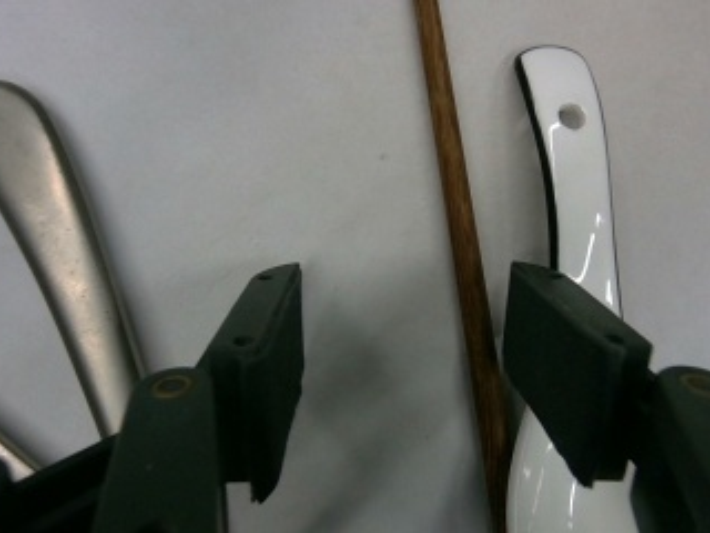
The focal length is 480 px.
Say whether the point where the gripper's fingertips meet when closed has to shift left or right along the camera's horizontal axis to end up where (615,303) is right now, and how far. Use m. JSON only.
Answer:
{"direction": "right", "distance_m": 0.046}

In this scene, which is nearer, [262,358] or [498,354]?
[262,358]

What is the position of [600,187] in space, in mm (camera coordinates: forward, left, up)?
(104, -54, 17)

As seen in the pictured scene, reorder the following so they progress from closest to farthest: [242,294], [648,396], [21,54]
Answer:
1. [648,396]
2. [242,294]
3. [21,54]

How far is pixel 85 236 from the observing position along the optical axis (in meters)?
0.10

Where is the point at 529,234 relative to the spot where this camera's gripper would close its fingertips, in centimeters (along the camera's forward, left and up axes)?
(0.2, -3.0, 1.5)

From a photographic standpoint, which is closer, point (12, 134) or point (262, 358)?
point (262, 358)

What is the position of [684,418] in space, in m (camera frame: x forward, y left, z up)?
(0.055, -0.039, -0.018)

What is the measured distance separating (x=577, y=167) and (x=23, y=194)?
0.386 ft

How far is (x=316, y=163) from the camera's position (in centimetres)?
11.1

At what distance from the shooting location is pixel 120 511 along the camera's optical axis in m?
0.05

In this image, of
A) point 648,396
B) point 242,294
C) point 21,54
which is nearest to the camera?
point 648,396

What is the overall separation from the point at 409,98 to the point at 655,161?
0.208 ft

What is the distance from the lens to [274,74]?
4.31 inches

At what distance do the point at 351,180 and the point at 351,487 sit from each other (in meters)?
0.07

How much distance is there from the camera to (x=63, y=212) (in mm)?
102

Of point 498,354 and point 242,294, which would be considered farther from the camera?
point 498,354

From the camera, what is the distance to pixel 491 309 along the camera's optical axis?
0.375 feet

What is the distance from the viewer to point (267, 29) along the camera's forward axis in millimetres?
109

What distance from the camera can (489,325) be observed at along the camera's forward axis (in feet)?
0.37

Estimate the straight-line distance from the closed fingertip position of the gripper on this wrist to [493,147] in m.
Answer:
0.04

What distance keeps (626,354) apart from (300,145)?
78 millimetres

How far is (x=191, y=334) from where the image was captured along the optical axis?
0.11 m

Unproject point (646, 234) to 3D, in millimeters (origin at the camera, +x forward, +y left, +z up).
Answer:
(117, -72, 8)

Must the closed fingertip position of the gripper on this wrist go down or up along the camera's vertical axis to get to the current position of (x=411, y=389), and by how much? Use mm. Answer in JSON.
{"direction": "down", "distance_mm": 21}

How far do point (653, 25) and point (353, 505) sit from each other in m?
0.14

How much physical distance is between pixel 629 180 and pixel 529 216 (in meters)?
0.03
